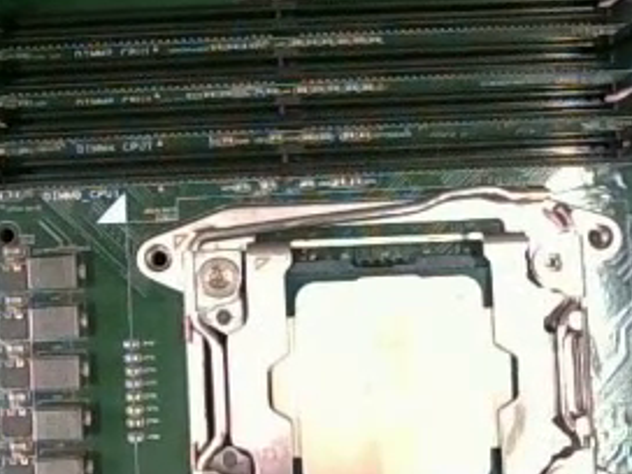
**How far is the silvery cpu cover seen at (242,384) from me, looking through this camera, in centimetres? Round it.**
Approx. 19 cm

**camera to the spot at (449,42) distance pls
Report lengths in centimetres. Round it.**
Approx. 20 cm

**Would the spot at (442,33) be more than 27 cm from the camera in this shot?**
No

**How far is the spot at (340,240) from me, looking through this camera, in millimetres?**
Approx. 194 mm

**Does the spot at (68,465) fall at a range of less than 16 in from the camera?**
Yes

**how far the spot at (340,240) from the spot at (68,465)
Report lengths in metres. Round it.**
Approx. 0.07 m

